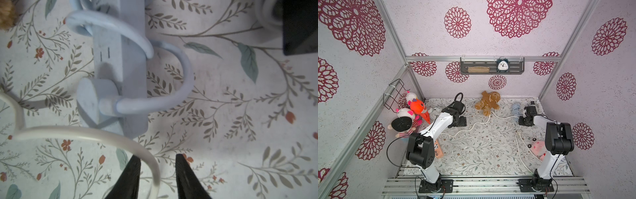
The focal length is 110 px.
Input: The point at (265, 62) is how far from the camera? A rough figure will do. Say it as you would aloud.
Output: Eleven centimetres.
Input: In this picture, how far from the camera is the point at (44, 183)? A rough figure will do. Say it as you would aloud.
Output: Fourteen centimetres.
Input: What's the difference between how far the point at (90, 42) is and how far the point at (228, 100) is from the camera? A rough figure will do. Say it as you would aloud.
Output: Two centimetres.
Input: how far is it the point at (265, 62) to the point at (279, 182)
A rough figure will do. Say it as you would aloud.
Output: Eleven centimetres.
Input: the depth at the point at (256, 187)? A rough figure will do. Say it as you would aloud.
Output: Eleven centimetres.
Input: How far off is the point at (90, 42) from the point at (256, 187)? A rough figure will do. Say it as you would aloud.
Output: Twenty-three centimetres.
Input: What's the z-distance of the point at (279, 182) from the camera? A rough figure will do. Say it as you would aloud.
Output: Eleven centimetres.
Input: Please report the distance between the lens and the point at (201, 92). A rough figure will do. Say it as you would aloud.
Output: Twelve centimetres.
